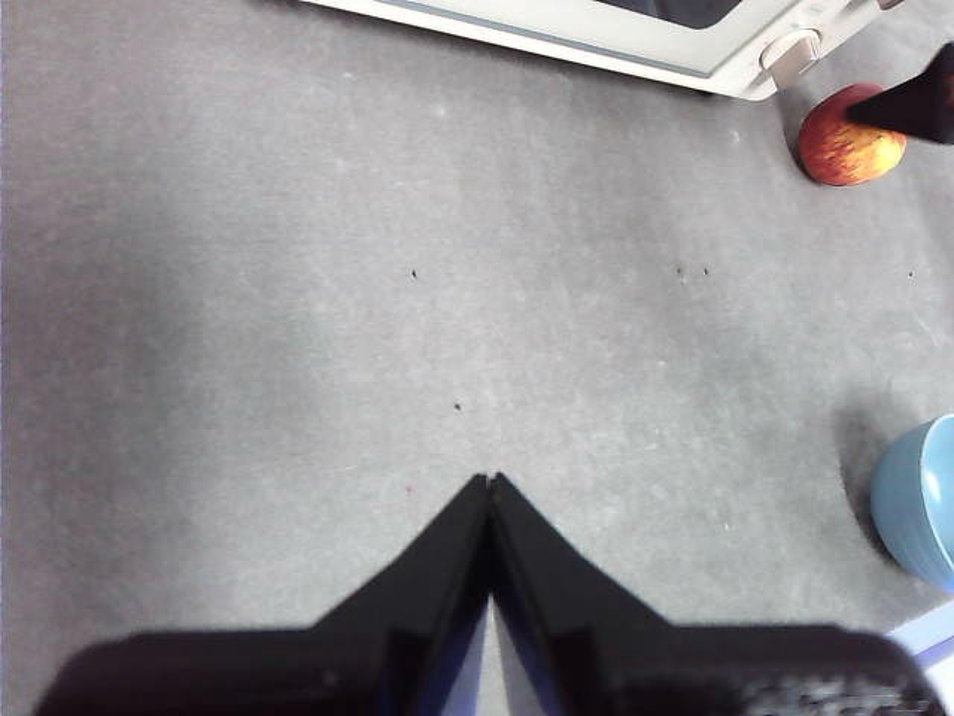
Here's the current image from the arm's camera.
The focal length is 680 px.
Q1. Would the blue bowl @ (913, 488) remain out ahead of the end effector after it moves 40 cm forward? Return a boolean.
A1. false

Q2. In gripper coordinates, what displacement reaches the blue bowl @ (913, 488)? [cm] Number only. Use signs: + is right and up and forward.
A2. [26.1, -15.1, 26.0]

